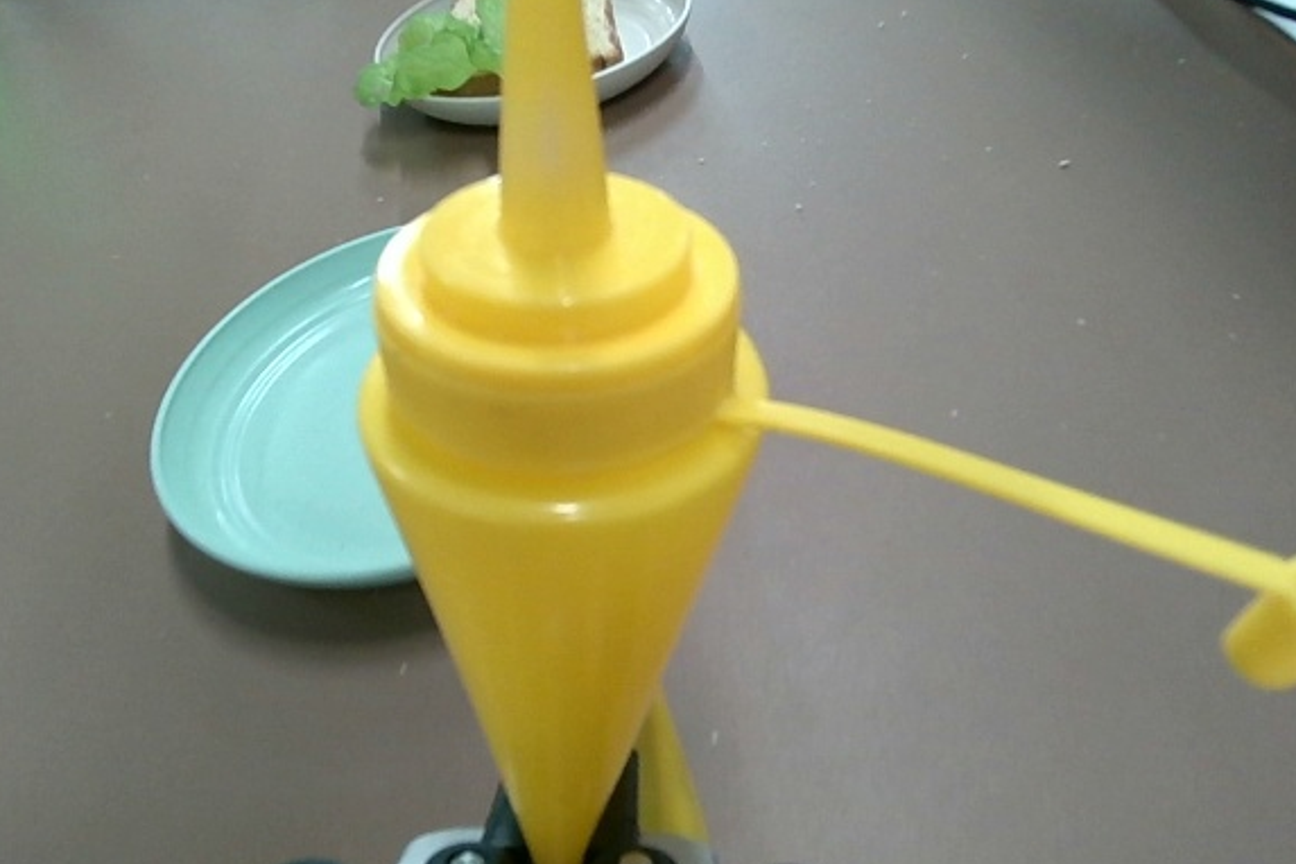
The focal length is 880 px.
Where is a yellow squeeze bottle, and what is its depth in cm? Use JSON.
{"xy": [557, 365], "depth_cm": 8.4}
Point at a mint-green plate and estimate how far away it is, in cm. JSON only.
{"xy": [265, 485], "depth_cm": 33.5}
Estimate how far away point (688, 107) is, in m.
0.490
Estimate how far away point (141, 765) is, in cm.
27.3
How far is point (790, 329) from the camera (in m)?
0.359
